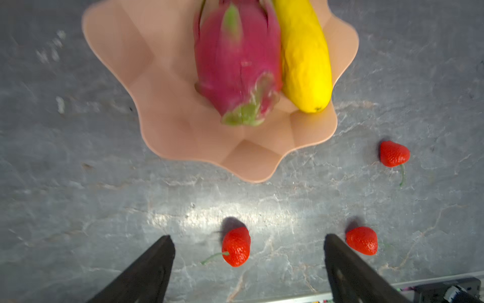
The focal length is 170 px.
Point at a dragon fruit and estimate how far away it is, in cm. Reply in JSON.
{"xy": [237, 37], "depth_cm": 13.5}
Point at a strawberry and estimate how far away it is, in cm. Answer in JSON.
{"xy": [362, 239], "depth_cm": 26.1}
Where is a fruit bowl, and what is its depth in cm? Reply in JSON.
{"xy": [138, 34], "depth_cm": 16.3}
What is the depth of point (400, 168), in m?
0.310
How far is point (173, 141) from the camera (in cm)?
15.5
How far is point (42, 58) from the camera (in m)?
0.175
